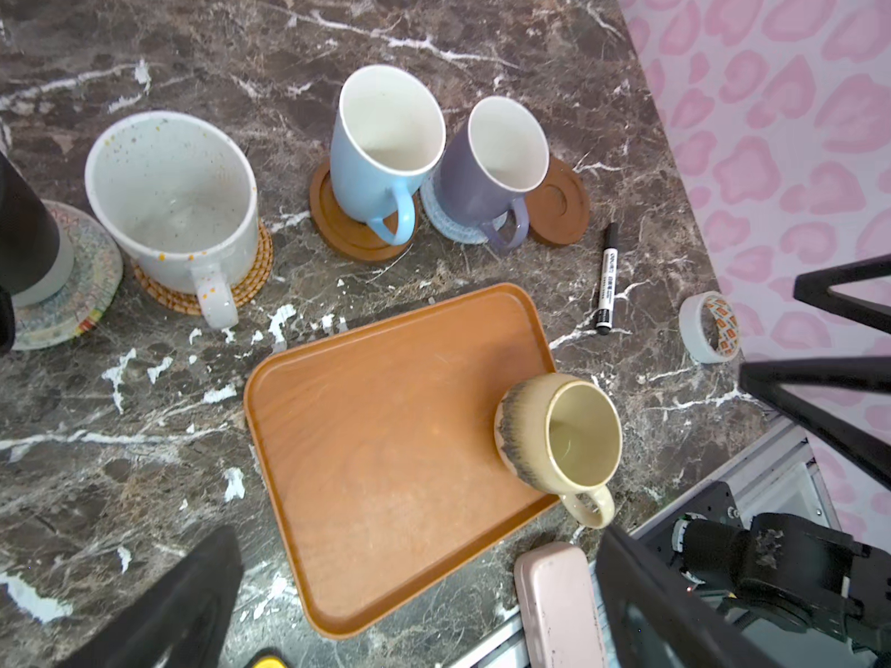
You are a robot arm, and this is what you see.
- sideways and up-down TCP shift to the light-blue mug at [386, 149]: 2.8 centimeters to the left, 7.4 centimeters up
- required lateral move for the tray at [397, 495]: left
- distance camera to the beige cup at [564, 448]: 36.0 centimeters
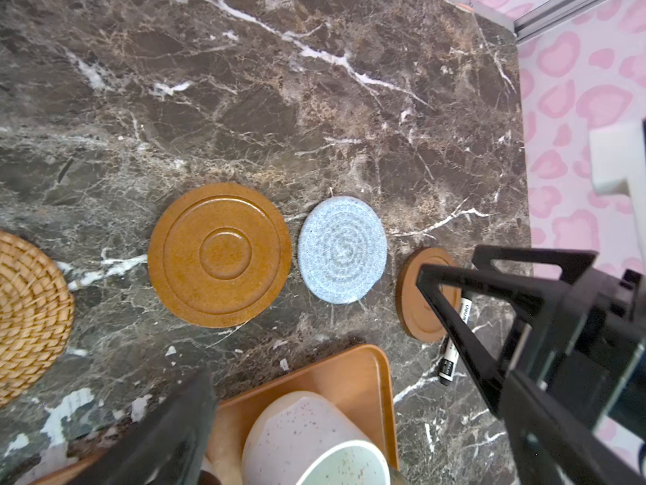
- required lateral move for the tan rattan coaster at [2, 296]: left
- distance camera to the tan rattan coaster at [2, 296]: 18.0 centimeters
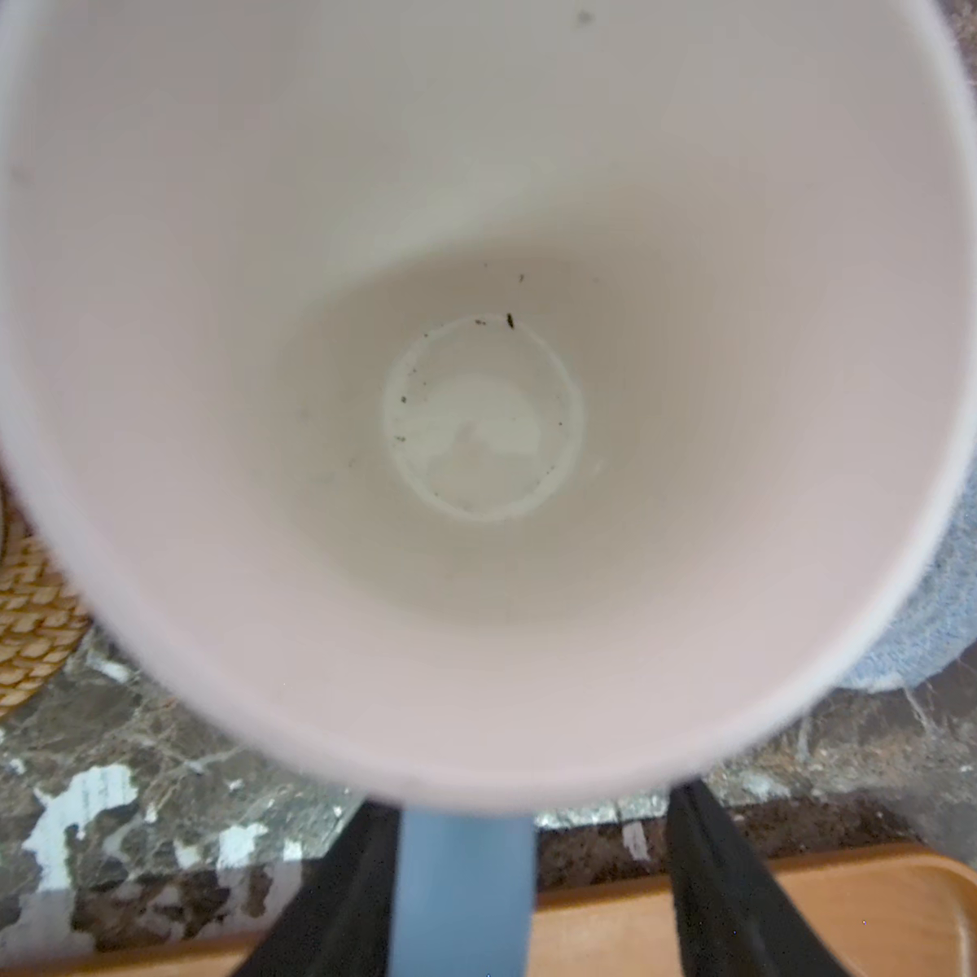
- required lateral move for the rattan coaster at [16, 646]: left
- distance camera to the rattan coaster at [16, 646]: 13.0 centimeters
